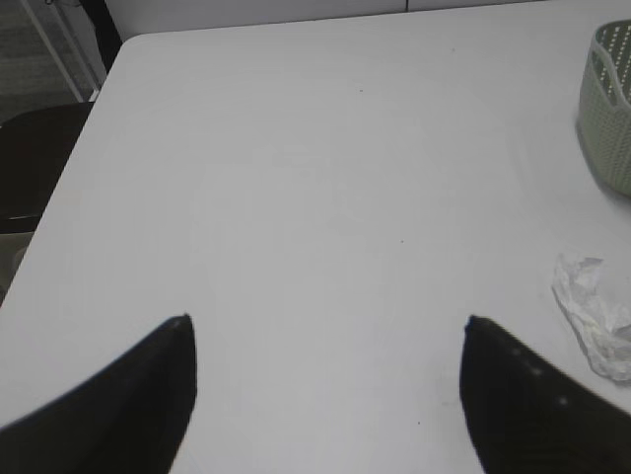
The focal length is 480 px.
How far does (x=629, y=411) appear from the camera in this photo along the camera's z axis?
31.2cm

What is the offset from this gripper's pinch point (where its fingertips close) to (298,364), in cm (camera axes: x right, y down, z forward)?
(-1.5, 6.8, 22.9)

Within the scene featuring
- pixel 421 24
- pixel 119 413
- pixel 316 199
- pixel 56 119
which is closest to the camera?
pixel 119 413

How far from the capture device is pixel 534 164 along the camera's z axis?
460 mm

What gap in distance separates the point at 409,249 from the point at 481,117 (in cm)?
19.1

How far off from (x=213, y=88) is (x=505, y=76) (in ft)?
1.093

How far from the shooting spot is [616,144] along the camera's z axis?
1.262 feet

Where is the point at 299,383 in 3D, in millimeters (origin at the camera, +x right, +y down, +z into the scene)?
(-11, 114, 340)

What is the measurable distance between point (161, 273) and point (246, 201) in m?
0.100

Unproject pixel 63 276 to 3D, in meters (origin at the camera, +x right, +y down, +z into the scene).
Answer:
(-0.212, 0.046, 0.412)

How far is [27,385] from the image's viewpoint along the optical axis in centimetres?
35.2

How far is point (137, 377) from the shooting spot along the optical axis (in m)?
0.089

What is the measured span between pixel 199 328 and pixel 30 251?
182 mm

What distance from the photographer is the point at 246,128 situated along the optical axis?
0.519m

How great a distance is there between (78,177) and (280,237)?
0.732 feet

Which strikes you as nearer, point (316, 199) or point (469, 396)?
point (469, 396)

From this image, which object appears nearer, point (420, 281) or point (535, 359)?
point (535, 359)

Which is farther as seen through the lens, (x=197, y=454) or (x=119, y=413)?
(x=197, y=454)

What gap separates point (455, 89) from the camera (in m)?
0.540

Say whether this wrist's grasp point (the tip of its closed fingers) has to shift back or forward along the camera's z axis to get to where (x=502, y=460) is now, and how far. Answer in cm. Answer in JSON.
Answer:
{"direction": "back", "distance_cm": 2.4}

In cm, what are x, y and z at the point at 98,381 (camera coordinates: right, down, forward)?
(-3.9, 2.9, 8.7)

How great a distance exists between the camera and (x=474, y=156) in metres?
0.472

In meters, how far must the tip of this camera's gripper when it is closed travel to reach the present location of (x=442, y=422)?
0.233

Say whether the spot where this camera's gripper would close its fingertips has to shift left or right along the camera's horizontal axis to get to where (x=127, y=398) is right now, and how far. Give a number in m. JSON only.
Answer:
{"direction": "left", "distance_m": 0.035}

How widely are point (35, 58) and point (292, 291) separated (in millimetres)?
1623

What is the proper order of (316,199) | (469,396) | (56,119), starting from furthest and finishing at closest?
(56,119), (316,199), (469,396)

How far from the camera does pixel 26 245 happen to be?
660 mm
